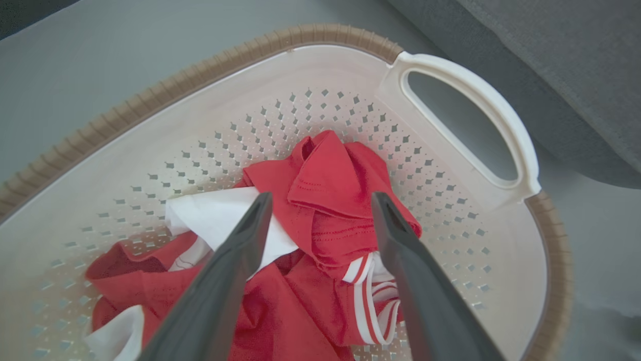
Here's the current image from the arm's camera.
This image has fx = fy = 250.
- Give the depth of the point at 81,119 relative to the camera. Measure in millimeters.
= 255
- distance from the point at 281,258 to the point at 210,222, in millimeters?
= 63
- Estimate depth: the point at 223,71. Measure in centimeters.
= 14.2
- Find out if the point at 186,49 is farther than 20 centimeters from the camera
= yes
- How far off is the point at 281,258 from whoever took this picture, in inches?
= 7.7
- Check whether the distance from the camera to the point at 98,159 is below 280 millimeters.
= yes
